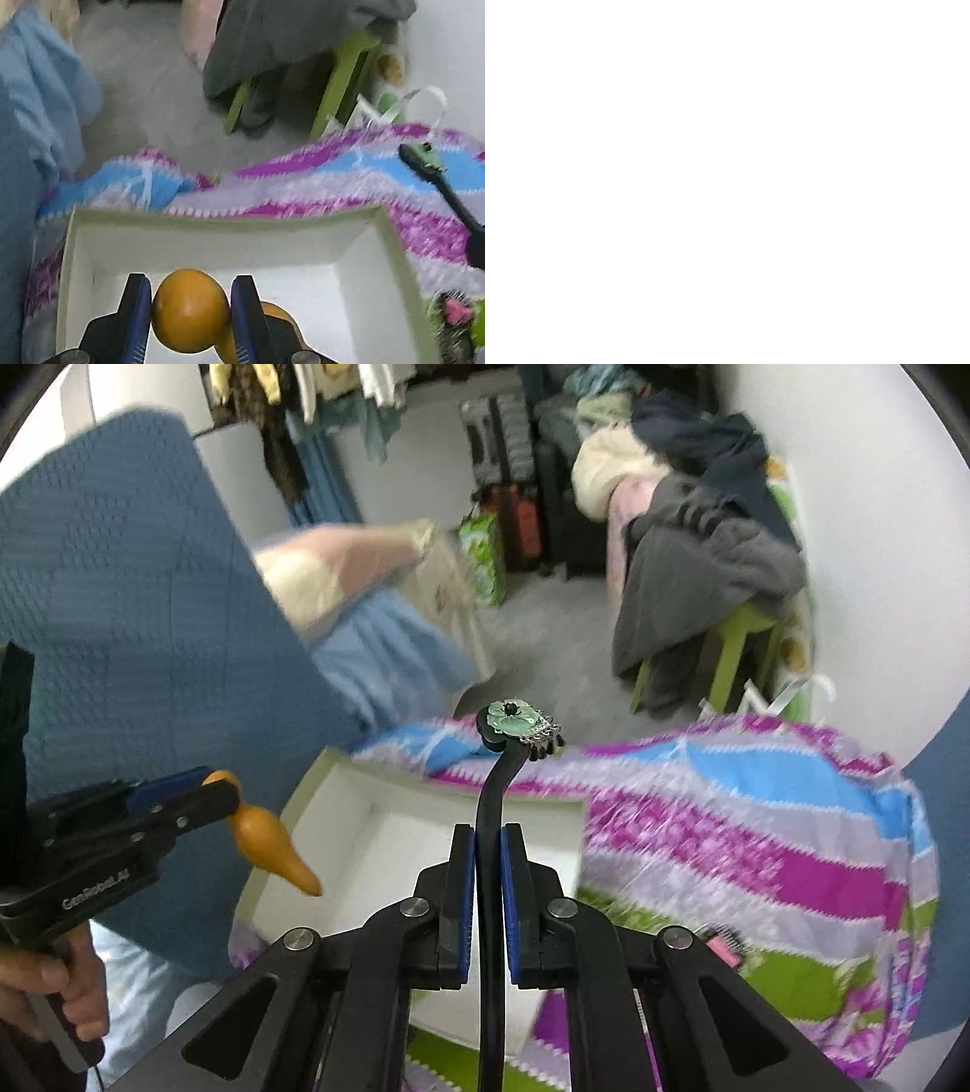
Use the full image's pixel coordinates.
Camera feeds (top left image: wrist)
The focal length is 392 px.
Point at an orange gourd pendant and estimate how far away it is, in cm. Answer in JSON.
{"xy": [189, 309], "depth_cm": 11.2}
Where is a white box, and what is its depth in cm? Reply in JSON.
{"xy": [389, 273], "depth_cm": 27.9}
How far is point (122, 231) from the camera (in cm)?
27.9
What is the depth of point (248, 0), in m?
0.792
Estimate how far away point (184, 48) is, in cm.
127.7
